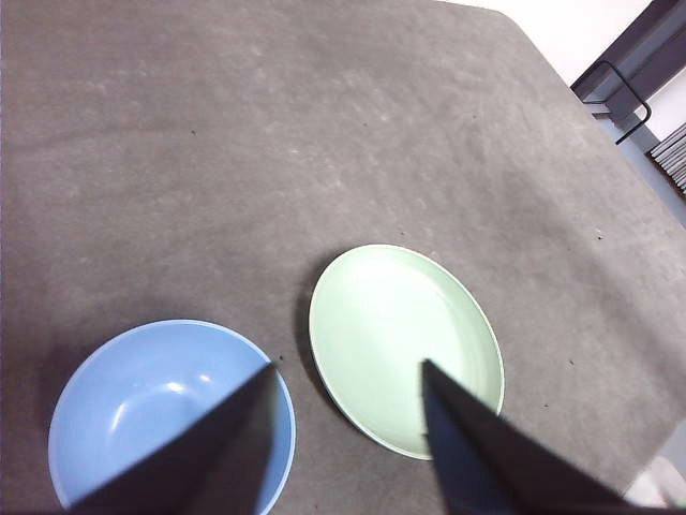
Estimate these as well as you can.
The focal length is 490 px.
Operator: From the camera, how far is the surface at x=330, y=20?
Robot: Its depth is about 70.4 cm.
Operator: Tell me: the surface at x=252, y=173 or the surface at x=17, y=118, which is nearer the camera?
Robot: It looks like the surface at x=17, y=118 is nearer.
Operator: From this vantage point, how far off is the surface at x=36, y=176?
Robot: Depth: 38.0 cm.
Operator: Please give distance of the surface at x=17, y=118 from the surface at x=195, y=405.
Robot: Roughly 27.9 cm in a straight line.
